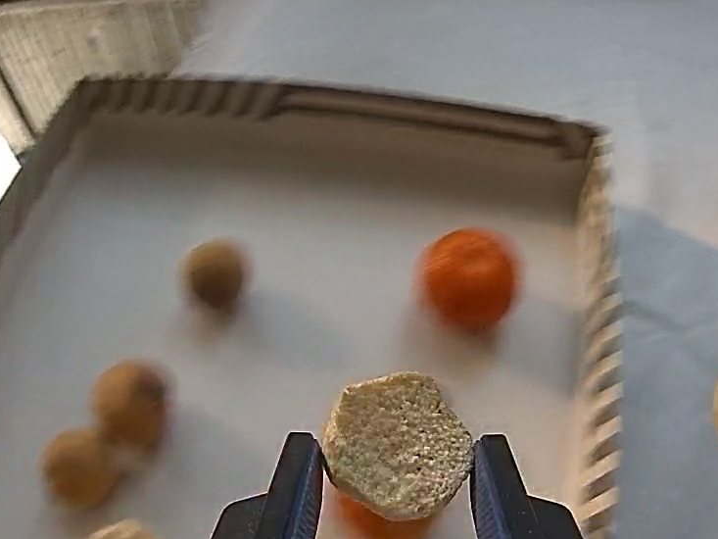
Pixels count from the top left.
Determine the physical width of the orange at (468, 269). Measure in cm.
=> about 3.1 cm
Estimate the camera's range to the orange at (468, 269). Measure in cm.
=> about 19.0 cm
